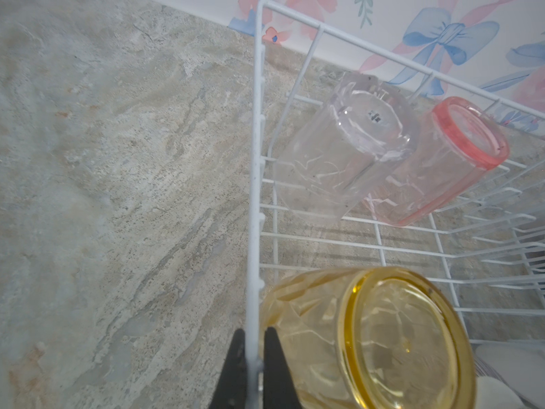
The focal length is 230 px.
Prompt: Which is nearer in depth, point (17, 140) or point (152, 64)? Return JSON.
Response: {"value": "point (17, 140)"}

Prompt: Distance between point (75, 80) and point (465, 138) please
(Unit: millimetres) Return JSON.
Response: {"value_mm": 340}

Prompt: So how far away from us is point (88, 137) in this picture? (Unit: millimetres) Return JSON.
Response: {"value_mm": 194}

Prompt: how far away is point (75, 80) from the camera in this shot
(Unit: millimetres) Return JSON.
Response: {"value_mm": 211}

